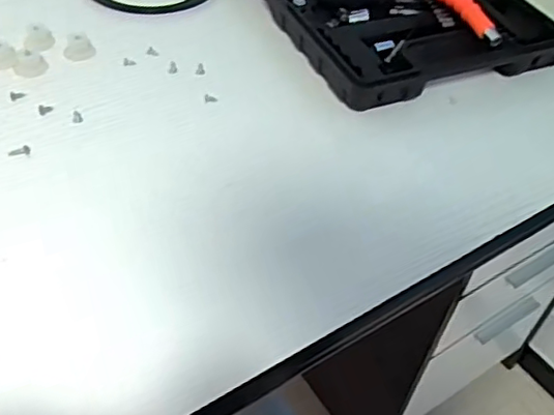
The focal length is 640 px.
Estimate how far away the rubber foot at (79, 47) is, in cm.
52.1
